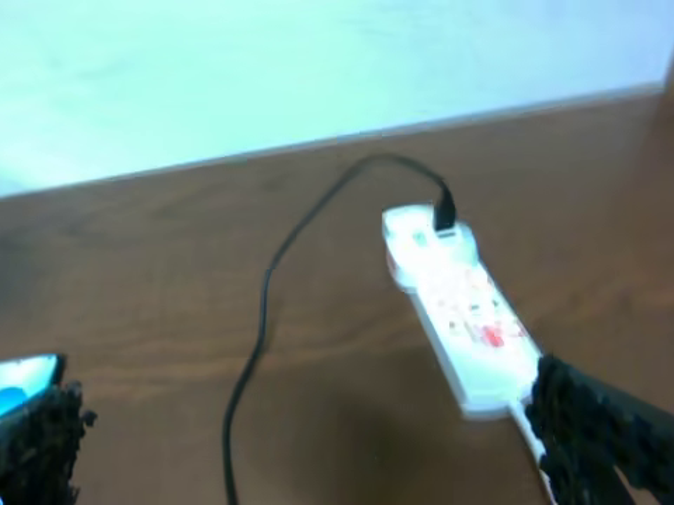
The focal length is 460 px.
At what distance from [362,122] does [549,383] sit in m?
0.559

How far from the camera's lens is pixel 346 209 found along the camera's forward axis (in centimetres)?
50.7

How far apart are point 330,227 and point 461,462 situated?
0.258 m

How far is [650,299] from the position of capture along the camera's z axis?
39.3cm

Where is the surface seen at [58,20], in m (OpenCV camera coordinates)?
(-0.301, -0.252, 0.459)

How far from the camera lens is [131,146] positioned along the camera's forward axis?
0.566 metres

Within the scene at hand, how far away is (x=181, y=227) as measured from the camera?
49.9 cm

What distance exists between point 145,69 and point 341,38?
0.234 metres

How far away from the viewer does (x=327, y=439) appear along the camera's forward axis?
0.315 meters

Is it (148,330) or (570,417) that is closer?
(570,417)

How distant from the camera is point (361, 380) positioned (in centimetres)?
34.8

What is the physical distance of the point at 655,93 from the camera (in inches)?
25.73

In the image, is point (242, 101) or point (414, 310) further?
point (242, 101)

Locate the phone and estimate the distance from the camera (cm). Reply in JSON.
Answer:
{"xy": [3, 389], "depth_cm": 34.0}

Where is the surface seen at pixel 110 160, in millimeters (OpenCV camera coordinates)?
(-300, -122, 572)

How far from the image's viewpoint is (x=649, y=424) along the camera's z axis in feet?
0.232

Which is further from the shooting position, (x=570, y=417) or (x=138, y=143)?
(x=138, y=143)

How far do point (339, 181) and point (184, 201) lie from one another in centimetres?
18.9
